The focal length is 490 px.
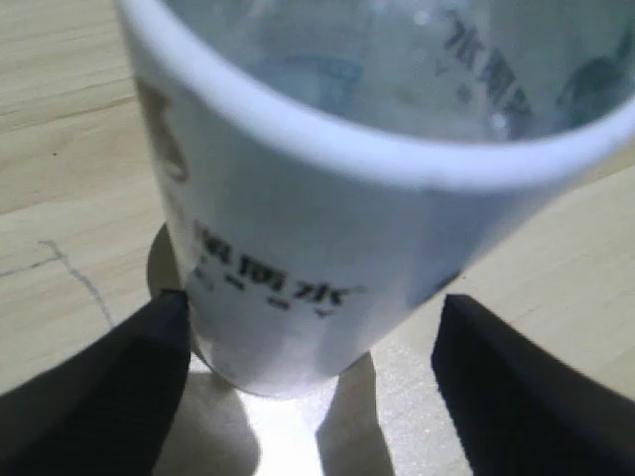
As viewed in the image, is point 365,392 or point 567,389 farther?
point 365,392

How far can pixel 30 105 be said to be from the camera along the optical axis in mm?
214

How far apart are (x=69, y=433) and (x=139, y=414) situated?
0.03 metres

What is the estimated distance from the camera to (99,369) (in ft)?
0.27

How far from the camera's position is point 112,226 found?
0.636 feet

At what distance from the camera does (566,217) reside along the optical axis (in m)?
0.23

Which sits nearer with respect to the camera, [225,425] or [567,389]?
[567,389]

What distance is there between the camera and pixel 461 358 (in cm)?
10.7

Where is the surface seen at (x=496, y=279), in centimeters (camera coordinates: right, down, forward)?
(7.7, 2.5, 21.0)

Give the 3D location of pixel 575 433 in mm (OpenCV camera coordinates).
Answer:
(34, 28, 65)

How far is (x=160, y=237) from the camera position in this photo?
0.639 ft

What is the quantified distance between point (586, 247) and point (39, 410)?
225 mm

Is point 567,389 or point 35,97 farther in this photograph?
point 35,97

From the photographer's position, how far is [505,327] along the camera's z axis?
0.10m

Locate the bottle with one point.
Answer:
(327,198)

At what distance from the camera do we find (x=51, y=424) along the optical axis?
0.210 ft

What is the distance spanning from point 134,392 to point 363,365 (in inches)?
4.36

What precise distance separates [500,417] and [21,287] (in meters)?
0.17
